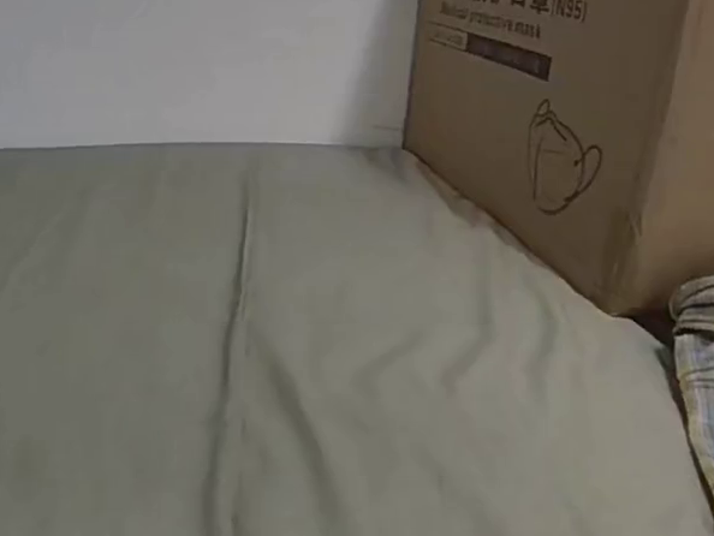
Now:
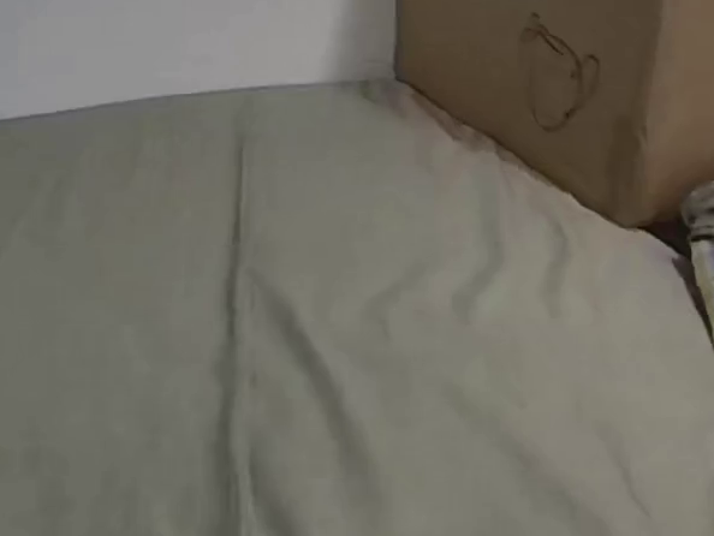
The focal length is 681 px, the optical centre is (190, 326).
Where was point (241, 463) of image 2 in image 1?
[224, 512]
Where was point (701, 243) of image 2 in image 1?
[685, 336]
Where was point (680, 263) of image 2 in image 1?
[663, 354]
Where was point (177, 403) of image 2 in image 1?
[167, 448]
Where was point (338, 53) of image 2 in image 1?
[349, 117]
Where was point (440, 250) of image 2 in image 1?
[431, 323]
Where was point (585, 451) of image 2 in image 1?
[555, 528]
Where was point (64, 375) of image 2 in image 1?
[59, 410]
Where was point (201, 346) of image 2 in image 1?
[194, 396]
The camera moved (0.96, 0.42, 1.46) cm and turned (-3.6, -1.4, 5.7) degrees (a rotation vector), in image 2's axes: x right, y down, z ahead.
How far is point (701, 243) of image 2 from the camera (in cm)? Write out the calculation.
Same point in image 1: (685, 336)
Lens distortion: too large to triangulate
Depth by eye ≈ 48.0 cm
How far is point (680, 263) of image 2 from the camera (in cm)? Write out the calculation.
Same point in image 1: (663, 354)
Lens distortion: too large to triangulate
Depth by eye ≈ 49.8 cm
